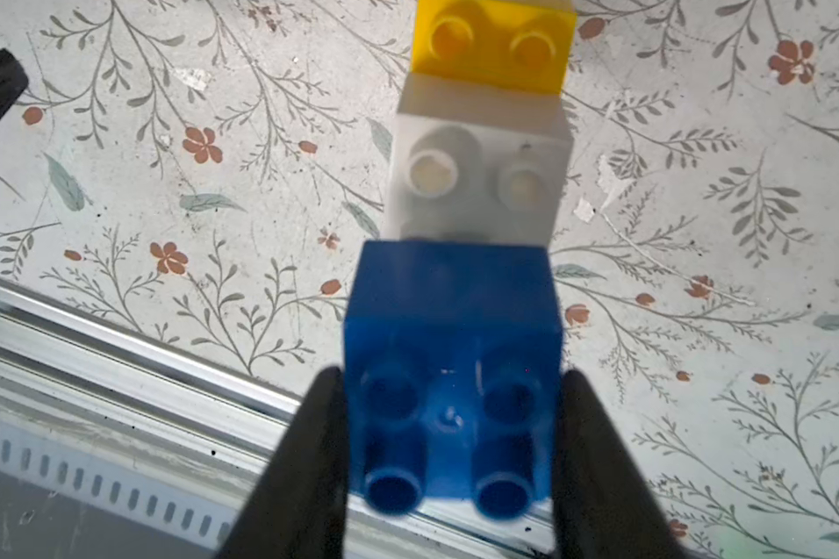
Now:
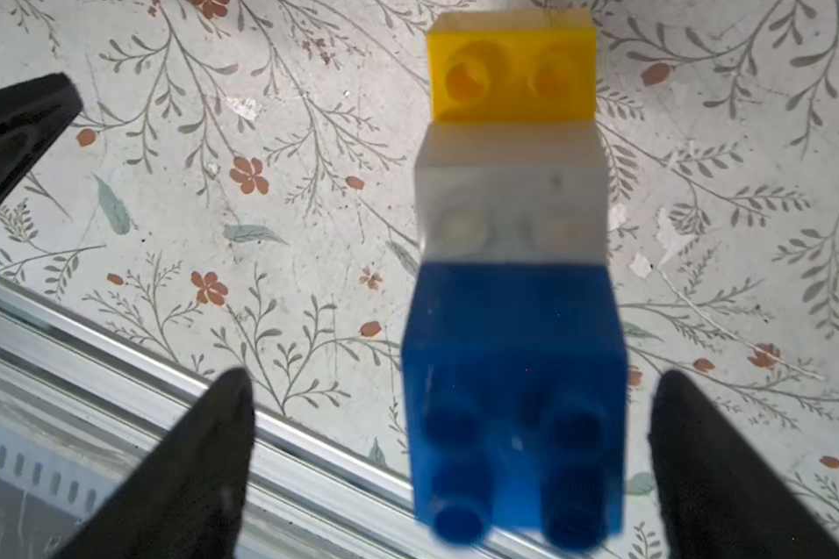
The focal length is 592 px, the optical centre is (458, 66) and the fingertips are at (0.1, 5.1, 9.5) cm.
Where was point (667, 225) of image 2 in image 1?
[607, 171]
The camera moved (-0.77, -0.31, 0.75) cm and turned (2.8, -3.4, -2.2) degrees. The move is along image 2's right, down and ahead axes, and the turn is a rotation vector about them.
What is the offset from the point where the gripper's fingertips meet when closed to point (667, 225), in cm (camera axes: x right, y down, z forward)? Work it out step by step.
In image 1: (607, 171)
Lens distortion: small
Corrected for the turn = (607, 171) rotated by (-2.8, 3.4, 2.2) degrees = (642, 210)
Parallax in x = 642 − 667 = -25 px
Pixels from centre = 642 − 458 = 184 px
Depth = (focal length × move right − pixels from centre × move ahead) / parallax = (592 × (-0.77) − 184 × 0.75) / (-25) = (-455.84 − 138) / (-25) = -593.84 / (-25) = 23.8 cm
Right of the camera ≈ 8.4 cm
Down from the camera ≈ 6.0 cm
Offset = (right, down, depth) − fingertips = (8.4, 6.0, 23.8) − (0.1, 5.1, 9.5) = (8.3, 0.9, 14.3) cm
Would closing now pinch that exact spot? no
